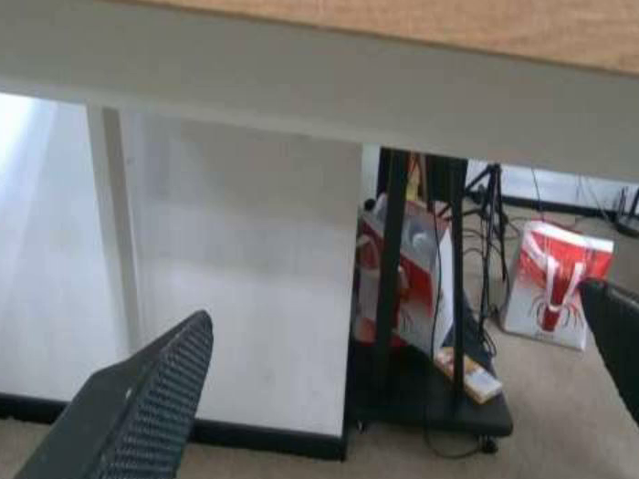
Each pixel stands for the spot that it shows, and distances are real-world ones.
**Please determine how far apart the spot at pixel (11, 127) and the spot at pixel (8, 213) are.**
13 cm

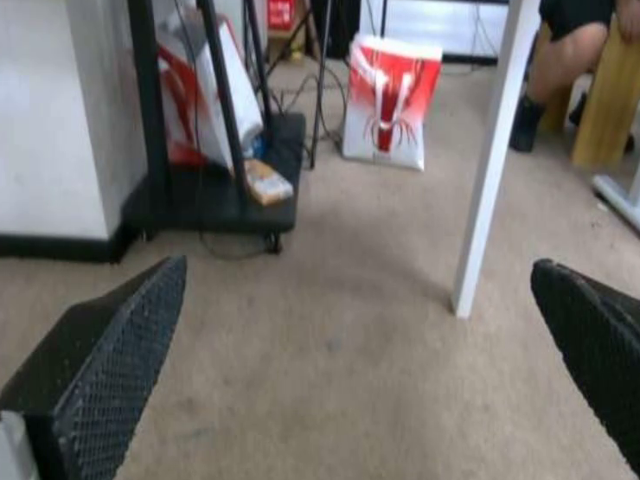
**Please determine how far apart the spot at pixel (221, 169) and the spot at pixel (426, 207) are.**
60 cm

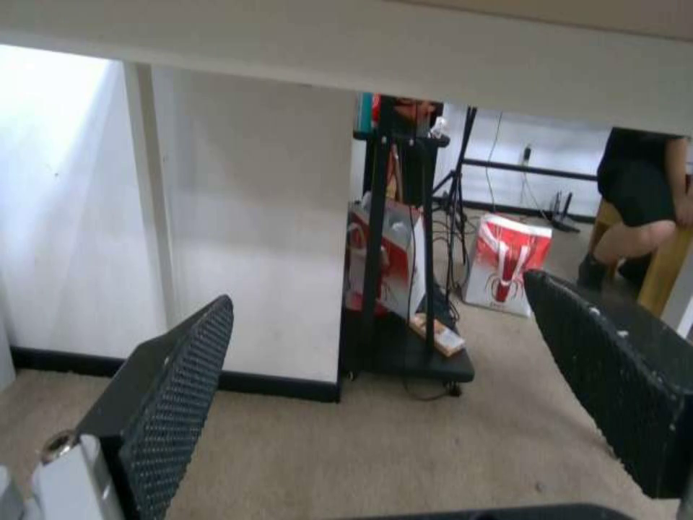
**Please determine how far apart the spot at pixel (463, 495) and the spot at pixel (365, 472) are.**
23 cm

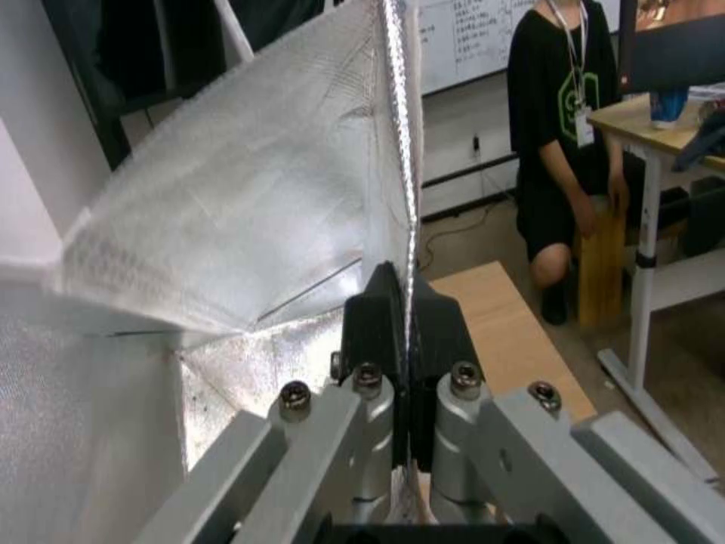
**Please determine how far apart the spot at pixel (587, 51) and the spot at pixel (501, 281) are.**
117 cm

